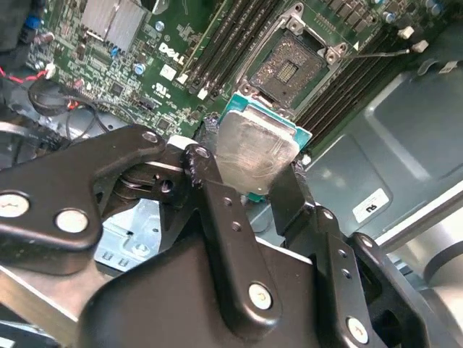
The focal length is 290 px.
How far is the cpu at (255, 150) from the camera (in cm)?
14.9
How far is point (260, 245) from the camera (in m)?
0.086
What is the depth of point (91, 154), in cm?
8.1
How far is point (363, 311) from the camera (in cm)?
7.3
